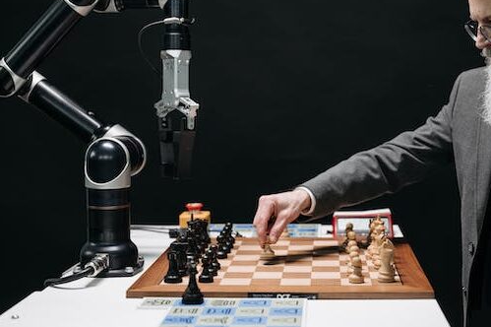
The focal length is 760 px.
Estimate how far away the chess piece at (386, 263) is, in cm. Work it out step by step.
Opposite edges: (386, 238), (386, 282)
Real size ≈ 12.9 cm
Apparent size = 282 - 238 = 44 px
Depth = focal length * real size / apparent size = 760 * 12.9 / 44 = 222.8 cm
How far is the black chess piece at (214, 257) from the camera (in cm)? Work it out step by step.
Opposite edges: (212, 244), (217, 270)
Real size ≈ 8.2 cm
Apparent size = sqrt((217 - 212)^2 + (270 - 244)^2) = 26 px
Depth = focal length * real size / apparent size = 760 * 8.2 / 26 = 239.7 cm
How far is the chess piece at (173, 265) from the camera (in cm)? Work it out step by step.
Opposite edges: (173, 250), (173, 283)
Real size ≈ 9.6 cm
Apparent size = 283 - 250 = 33 px
Depth = focal length * real size / apparent size = 760 * 9.6 / 33 = 221.1 cm
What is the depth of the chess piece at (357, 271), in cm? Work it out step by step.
Opposite edges: (355, 256), (358, 283)
Real size ≈ 7.9 cm
Apparent size = sqrt((358 - 355)^2 + (283 - 256)^2) = 27 px
Depth = focal length * real size / apparent size = 760 * 7.9 / 27 = 222.4 cm
